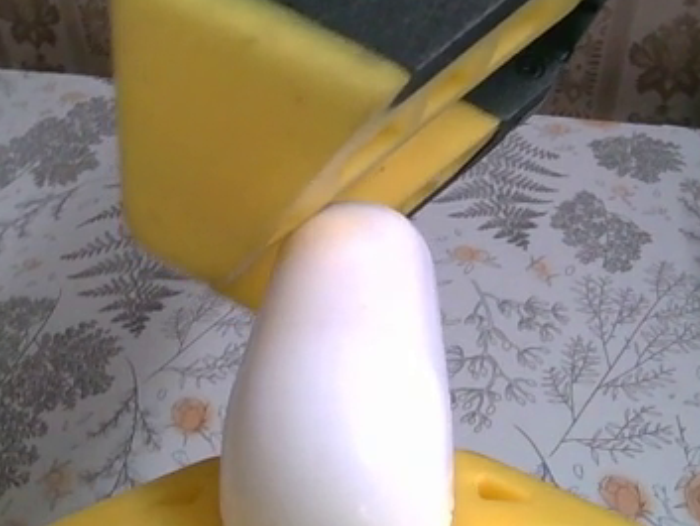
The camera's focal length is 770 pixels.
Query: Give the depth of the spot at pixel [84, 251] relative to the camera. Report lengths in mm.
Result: 475
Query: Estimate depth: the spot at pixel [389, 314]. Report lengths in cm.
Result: 7.6
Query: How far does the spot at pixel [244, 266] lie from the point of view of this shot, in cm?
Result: 9.4
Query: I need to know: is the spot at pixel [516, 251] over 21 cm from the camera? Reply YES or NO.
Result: YES.
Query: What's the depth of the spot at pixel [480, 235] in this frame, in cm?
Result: 47.8
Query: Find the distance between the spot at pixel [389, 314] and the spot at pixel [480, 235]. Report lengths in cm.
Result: 41.0
